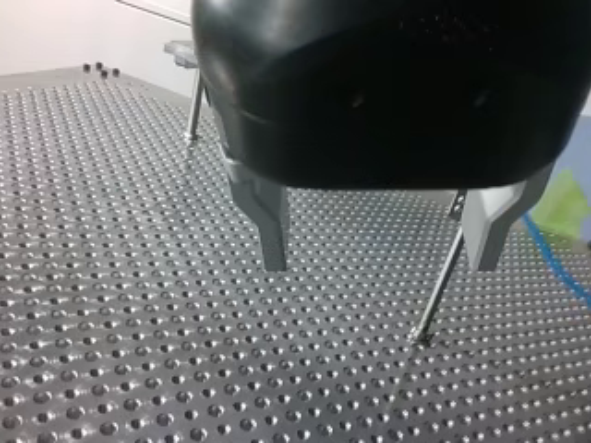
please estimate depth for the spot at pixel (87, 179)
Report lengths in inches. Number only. 21.3
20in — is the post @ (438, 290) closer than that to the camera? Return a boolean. True
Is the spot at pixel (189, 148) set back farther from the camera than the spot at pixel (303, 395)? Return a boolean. True
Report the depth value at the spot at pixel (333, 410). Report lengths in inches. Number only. 13.5
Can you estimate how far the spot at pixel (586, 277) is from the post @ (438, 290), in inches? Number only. 12.4
